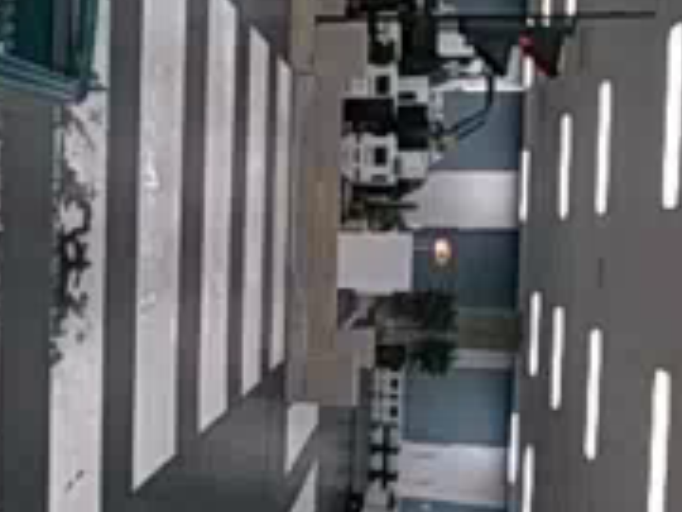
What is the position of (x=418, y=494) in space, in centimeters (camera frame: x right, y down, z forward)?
(122.6, 405.2, 1447.4)

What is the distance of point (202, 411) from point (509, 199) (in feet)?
35.766

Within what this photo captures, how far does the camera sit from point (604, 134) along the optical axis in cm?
861.1

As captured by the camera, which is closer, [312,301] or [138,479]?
[138,479]

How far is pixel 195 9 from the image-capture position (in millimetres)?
3730

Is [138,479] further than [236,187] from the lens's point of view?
No

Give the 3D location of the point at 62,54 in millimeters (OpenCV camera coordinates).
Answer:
(-141, -102, 398)

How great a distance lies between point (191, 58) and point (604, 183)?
5.761m

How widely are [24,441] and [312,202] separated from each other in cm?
511.9

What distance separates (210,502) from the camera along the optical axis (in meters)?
4.315

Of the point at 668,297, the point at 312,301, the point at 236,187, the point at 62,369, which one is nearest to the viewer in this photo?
the point at 62,369

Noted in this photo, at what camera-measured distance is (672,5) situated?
6.334m

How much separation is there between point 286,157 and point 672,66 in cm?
271.5

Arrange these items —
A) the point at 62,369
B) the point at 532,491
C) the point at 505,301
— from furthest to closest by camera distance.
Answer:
the point at 505,301 > the point at 532,491 > the point at 62,369

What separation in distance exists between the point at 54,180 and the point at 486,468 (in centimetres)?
1300.6

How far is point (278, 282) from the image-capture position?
20.084 ft

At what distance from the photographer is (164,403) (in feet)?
11.340

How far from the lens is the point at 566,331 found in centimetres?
1020.9

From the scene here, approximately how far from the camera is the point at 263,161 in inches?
210.49

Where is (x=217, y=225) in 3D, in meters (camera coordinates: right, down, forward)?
(-0.656, -0.160, 4.287)

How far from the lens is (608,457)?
25.836 ft

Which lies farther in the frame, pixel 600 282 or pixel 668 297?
pixel 600 282

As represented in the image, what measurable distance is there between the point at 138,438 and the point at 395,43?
6.802m
